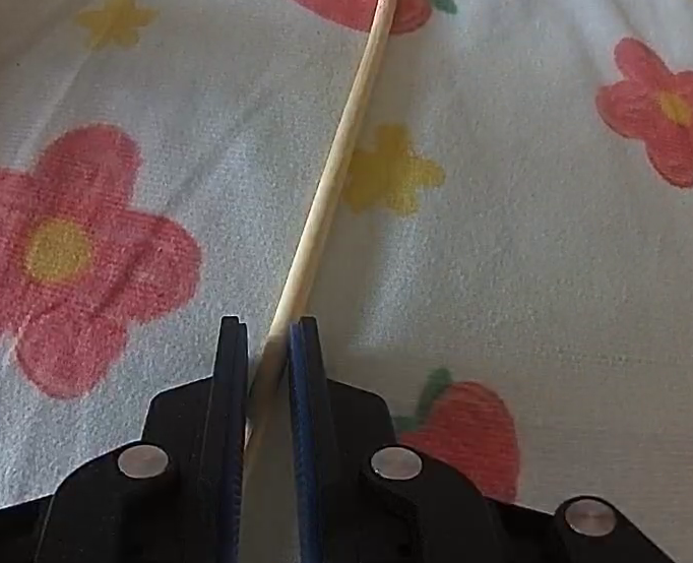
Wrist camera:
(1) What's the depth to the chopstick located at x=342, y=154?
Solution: Around 15.4 centimetres
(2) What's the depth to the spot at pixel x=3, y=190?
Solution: Around 13.9 centimetres
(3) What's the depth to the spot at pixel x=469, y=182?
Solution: Around 15.4 centimetres
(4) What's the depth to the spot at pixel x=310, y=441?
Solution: Around 8.9 centimetres
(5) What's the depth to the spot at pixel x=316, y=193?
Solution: Around 14.8 centimetres
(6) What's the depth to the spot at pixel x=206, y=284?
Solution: Around 13.6 centimetres
